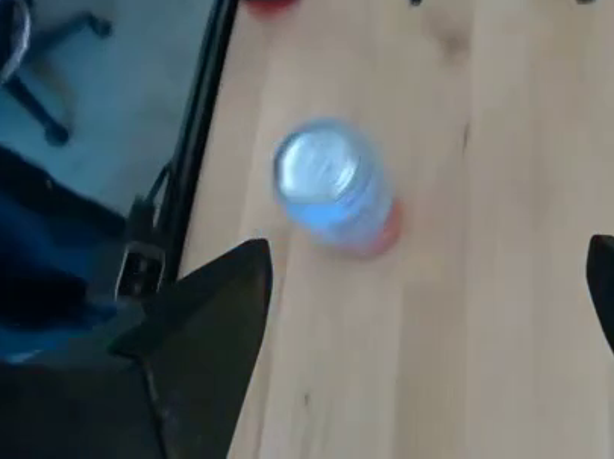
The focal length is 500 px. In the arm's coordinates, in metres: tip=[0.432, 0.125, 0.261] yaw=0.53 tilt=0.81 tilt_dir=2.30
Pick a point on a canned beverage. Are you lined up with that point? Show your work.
Canned beverage: pixel (334, 191)
Going straight down, the gripper lands at: (475, 367)
Gap right in the picture: about -0.067 m
Gap up in the picture: about 0.084 m
Picture right, in the arm's axes = (cos(yaw), sin(yaw)) = (cos(0.53), sin(0.53)) = (0.863, 0.506)
Picture up, in the arm's axes = (-sin(yaw), cos(yaw)) = (-0.506, 0.863)
Move = gap right * picture right + gap up * picture up = -0.067 * (0.863, 0.506) + 0.084 * (-0.506, 0.863) = (-0.100, 0.039) m
Goal = tip + move = (0.432, 0.125) + (-0.100, 0.039) = (0.332, 0.164) m
Distance to move = sqrt((-0.100)^2 + 0.039^2) = 0.107 m
Lined up (within 0.02 m)? 0.107 >= 0.02, so no
